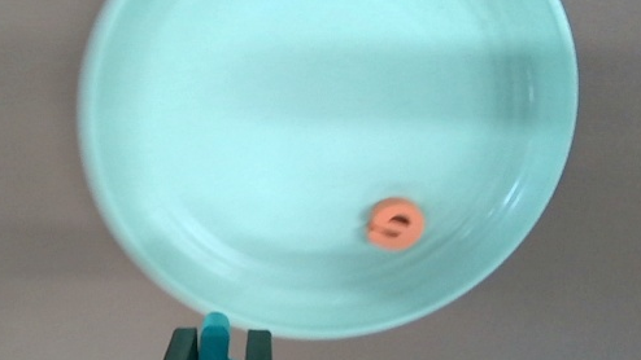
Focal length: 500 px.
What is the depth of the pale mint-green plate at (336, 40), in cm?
19.8
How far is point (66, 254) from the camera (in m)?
0.26
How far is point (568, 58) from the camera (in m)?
0.19
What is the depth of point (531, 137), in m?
0.21
